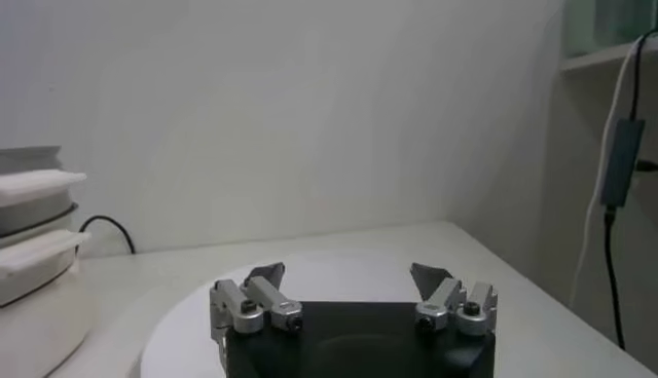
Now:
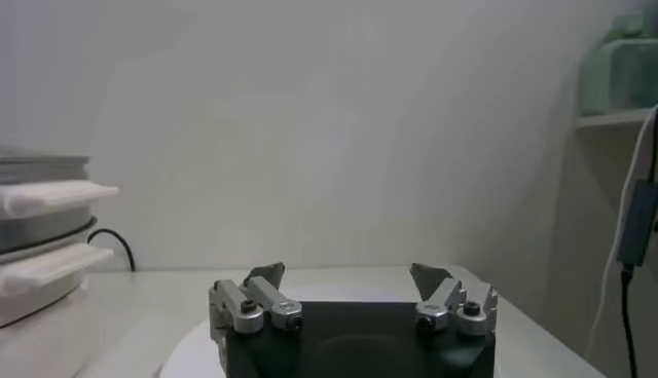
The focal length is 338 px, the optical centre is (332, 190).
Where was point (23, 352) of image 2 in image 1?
[15, 333]
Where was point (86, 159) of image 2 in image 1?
[57, 149]
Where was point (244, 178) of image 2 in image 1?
[227, 154]
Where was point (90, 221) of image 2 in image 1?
[71, 208]
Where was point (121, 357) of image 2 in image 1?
[118, 332]
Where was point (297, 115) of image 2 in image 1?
[272, 85]
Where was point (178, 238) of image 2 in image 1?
[170, 219]
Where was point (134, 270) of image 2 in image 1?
[133, 253]
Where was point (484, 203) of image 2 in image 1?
[470, 158]
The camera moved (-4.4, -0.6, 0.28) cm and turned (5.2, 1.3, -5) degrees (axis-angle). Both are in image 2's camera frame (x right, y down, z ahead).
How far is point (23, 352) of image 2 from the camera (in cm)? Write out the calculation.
In image 1: (15, 333)
Lens distortion: small
Without the rotation = (15, 333) rotated by (-5.2, -1.3, 5) degrees = (-27, 344)
Shift in x = -27 − 23 = -50 px
Pixels from centre = -27 − 332 = -359 px
Depth = (focal length × move right − pixels from centre × move ahead) ÷ shift = (338 × (-4.4) − (-359) × 0.28) ÷ (-50) = (-1487.2 − (-100.52)) ÷ (-50) = -1386.68 ÷ (-50) = 27.7 cm
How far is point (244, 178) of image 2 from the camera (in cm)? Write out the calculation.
In image 1: (227, 154)
Lens distortion: small
Without the rotation = (227, 154) rotated by (-5.2, -1.3, 5) degrees = (221, 175)
Shift in x = 221 − 244 = -23 px
Pixels from centre = 221 − 332 = -111 px
Depth = (focal length × move right − pixels from centre × move ahead) ÷ shift = (338 × (-4.4) − (-111) × 0.28) ÷ (-23) = (-1487.2 − (-31.08)) ÷ (-23) = -1456.12 ÷ (-23) = 63.3 cm
